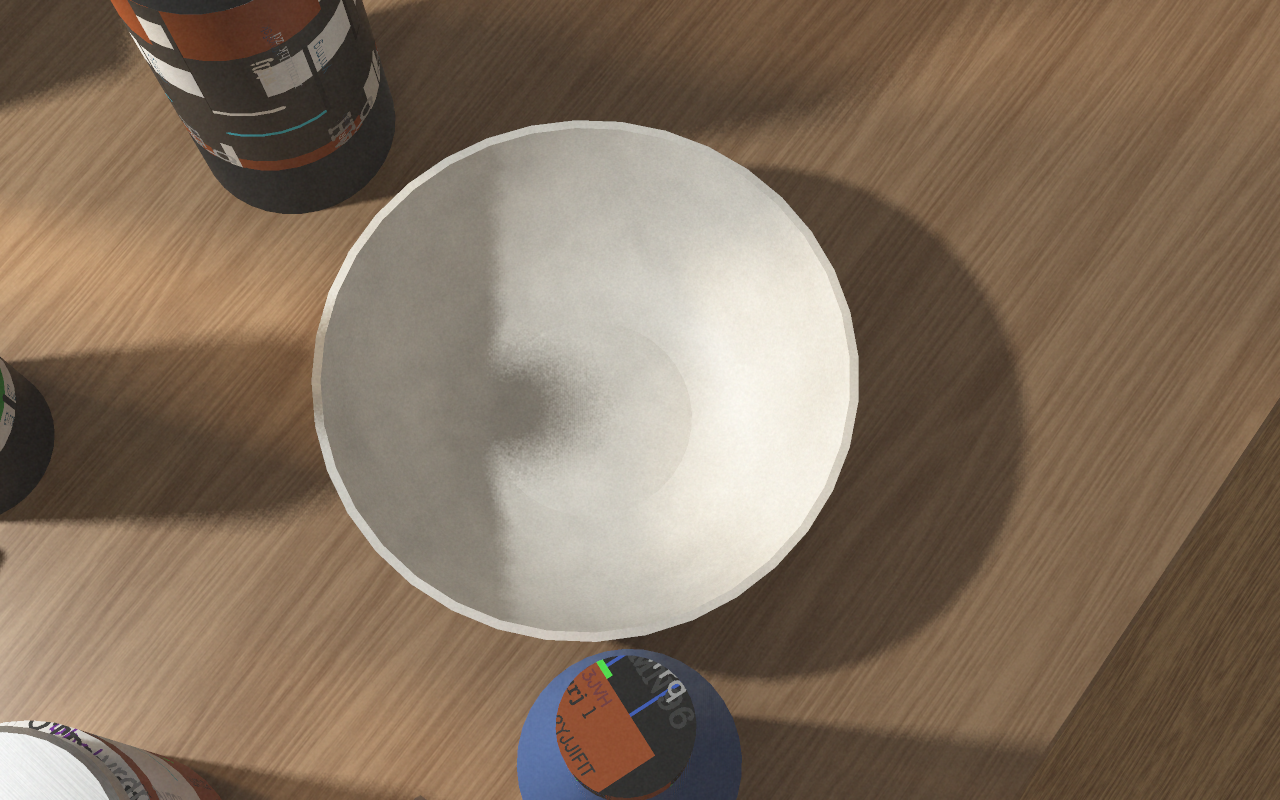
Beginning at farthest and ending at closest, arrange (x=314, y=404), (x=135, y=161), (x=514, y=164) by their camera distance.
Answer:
(x=135, y=161) → (x=514, y=164) → (x=314, y=404)

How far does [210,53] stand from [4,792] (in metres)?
0.227

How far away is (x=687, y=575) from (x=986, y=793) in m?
0.128

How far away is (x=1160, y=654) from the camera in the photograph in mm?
1276

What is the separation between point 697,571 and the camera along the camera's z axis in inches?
22.49

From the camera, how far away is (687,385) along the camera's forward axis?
2.017 ft

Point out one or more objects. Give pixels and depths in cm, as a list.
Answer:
- bottle (629, 733): 35.5 cm

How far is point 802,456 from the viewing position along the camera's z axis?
57.5 centimetres

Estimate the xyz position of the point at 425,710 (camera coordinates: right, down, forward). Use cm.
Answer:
(-7.5, 10.9, 58.5)

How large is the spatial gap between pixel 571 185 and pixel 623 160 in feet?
0.073

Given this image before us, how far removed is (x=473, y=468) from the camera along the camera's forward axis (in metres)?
0.604

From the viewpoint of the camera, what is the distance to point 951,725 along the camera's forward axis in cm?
58.3

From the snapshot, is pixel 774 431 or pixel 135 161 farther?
pixel 135 161

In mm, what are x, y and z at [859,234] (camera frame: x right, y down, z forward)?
(84, -63, 636)

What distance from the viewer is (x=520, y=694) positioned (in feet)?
1.924

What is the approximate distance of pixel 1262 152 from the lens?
64.6 centimetres

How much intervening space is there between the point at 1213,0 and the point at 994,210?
130 mm
